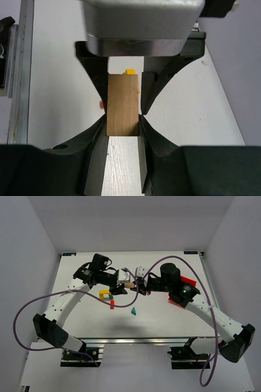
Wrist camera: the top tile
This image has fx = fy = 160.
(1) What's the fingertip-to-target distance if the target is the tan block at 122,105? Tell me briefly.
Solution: About 26 millimeters.
